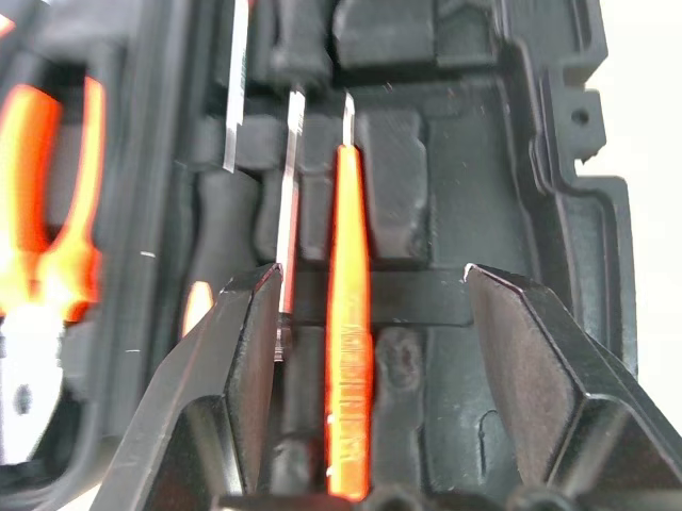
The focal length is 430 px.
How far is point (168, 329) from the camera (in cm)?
13.1
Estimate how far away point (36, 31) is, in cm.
17.0
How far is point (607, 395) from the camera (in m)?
0.067
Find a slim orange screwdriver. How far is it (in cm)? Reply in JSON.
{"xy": [351, 352], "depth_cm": 11.4}
